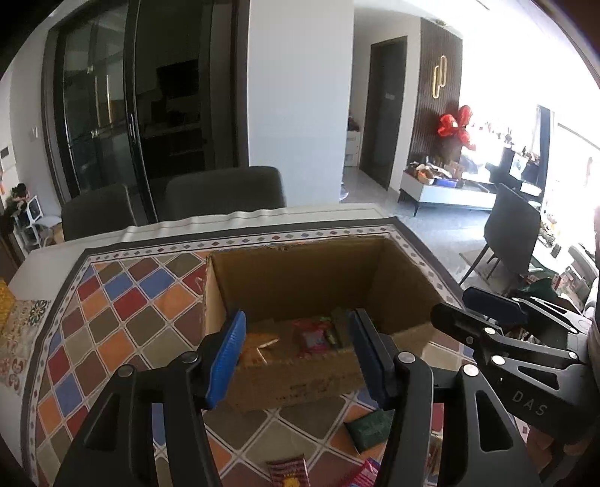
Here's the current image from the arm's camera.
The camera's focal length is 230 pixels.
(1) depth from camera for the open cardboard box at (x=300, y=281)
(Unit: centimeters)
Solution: Approximately 30.5 centimeters.
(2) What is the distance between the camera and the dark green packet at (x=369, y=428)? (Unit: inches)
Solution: Maybe 8.4 inches.
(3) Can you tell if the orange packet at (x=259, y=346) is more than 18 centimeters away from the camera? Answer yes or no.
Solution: yes
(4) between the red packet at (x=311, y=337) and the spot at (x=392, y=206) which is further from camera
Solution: It would be the spot at (x=392, y=206).
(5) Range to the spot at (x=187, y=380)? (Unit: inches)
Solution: The camera is 2.6 inches from the spot at (x=187, y=380).
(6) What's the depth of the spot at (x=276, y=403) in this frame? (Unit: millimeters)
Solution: That's 222 millimeters.
